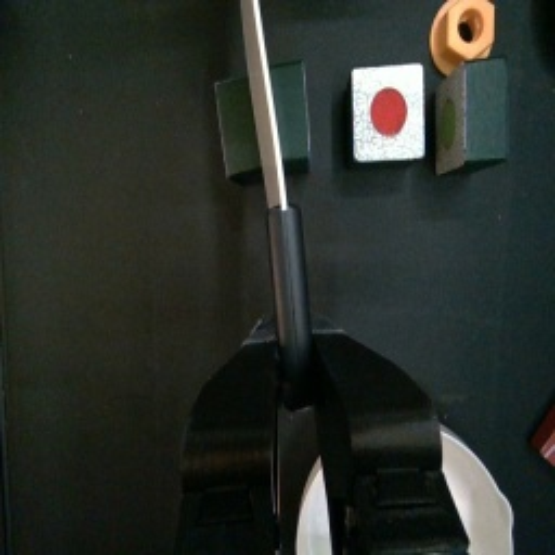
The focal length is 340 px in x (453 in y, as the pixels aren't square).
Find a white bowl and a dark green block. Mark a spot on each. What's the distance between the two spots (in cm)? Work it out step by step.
White bowl: at (486, 514), depth: about 18.3 cm
Dark green block: at (471, 105), depth: about 15.3 cm
Difference across the image: about 15.8 cm
Depth difference = 18.3 - 15.3 = 3.0 cm
Total distance = sqrt(difference across the image^2 + depth difference^2) = sqrt(15.8^2 + 3.0^2) = 16.1 cm
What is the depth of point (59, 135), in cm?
19.8
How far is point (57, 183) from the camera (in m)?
0.20
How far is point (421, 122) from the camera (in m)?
0.16
